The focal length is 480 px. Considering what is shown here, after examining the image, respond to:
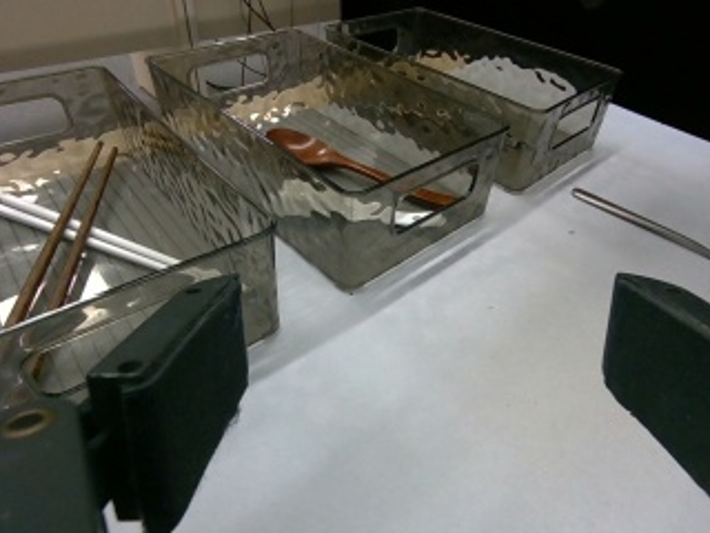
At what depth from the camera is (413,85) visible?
38.9 centimetres

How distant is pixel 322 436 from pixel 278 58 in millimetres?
379

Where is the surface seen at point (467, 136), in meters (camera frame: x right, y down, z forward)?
(0.087, -0.100, 0.367)

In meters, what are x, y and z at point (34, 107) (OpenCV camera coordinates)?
(-0.248, -0.123, 0.389)

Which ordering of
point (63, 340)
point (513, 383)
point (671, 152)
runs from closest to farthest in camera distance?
1. point (63, 340)
2. point (513, 383)
3. point (671, 152)

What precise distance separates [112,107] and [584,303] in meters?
0.389

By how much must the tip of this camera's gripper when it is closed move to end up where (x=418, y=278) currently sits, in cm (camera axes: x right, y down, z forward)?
(2.6, 0.1, 21.4)

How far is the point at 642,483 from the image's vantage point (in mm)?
224

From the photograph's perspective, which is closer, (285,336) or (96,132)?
(285,336)

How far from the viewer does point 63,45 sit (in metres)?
1.304

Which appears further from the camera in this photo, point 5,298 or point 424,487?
point 5,298

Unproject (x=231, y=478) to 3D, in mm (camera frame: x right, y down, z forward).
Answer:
(-56, 97, 223)

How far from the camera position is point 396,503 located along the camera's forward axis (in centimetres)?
21.6

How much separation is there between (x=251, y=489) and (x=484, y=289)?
0.617 ft

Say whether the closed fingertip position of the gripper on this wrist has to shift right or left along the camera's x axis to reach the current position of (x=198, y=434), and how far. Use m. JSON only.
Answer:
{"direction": "left", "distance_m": 0.042}

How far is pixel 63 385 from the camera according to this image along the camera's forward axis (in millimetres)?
254

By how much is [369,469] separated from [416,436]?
0.096ft

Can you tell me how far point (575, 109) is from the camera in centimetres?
39.6

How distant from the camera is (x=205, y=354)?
80mm

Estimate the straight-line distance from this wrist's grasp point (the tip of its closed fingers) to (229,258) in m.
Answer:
0.139

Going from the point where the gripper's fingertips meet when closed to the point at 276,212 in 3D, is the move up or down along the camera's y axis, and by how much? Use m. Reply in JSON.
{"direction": "up", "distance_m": 0.045}

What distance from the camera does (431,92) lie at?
0.377 meters

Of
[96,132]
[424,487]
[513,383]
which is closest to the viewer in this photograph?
[424,487]

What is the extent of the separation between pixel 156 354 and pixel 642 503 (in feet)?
0.792

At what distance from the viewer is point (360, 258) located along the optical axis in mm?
299

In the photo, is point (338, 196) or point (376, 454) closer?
point (376, 454)

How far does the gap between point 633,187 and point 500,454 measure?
0.313 meters
